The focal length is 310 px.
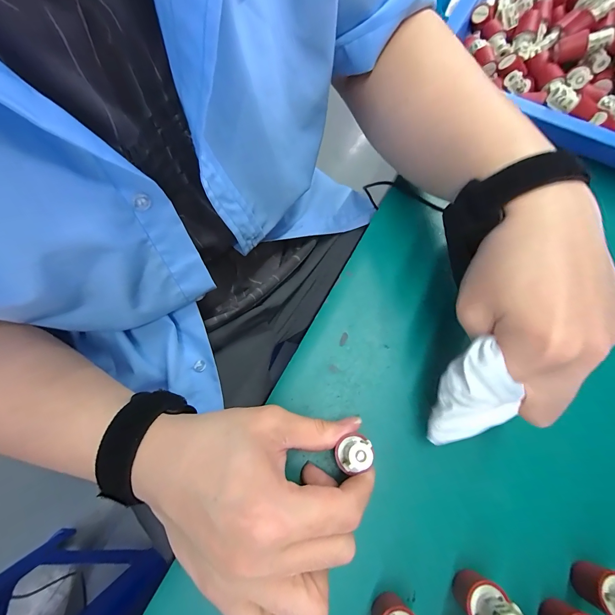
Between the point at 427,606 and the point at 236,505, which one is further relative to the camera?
the point at 427,606

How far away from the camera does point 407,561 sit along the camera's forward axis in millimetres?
193

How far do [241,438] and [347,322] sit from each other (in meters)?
0.119

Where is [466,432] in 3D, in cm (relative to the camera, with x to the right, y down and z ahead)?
(9.6, 7.6, 18.6)

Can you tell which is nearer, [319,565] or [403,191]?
[319,565]

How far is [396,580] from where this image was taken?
0.615ft

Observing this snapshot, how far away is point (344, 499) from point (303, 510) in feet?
0.080

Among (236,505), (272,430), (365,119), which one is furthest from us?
(365,119)

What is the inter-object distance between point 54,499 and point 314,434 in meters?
1.076

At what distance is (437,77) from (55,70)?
0.241 metres

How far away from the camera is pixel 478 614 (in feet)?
0.536

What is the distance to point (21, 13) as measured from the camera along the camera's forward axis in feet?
0.407

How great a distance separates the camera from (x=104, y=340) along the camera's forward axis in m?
0.284

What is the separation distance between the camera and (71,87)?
0.482ft

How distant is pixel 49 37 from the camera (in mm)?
133

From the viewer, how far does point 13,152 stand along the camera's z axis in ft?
0.458

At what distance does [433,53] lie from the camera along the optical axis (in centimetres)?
23.3

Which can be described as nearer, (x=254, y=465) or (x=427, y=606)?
(x=254, y=465)

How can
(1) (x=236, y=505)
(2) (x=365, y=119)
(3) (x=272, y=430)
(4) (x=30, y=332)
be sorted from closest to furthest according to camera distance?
(1) (x=236, y=505)
(3) (x=272, y=430)
(4) (x=30, y=332)
(2) (x=365, y=119)

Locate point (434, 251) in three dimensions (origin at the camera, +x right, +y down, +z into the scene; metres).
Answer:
(0.114, -0.050, 0.275)

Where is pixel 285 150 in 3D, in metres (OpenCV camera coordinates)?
(-0.018, -0.127, 0.248)

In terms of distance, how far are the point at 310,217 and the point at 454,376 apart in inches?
10.38
